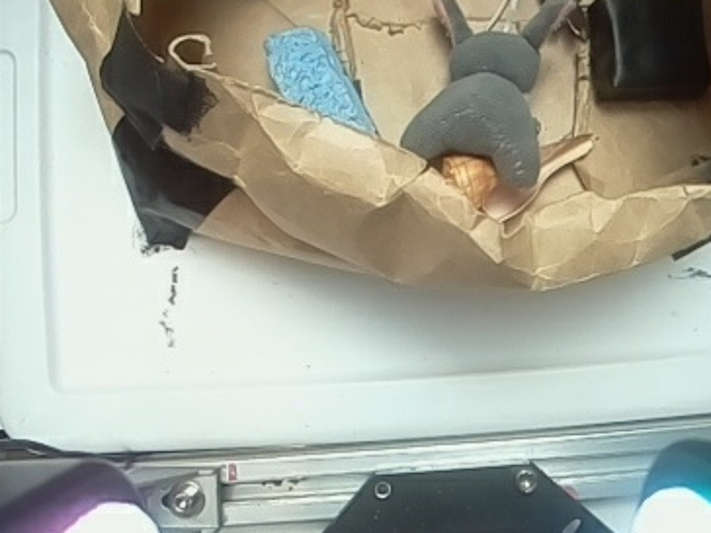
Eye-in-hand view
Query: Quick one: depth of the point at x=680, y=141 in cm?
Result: 28.3 cm
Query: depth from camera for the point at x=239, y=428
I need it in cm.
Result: 28.2 cm
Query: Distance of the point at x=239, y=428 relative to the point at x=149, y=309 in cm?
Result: 6.7 cm
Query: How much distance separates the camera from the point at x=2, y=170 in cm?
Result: 29.8 cm
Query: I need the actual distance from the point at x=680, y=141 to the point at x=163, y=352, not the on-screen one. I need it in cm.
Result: 25.1 cm
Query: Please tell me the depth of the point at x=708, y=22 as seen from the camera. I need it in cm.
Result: 26.7 cm
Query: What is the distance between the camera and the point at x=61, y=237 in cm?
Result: 29.5 cm
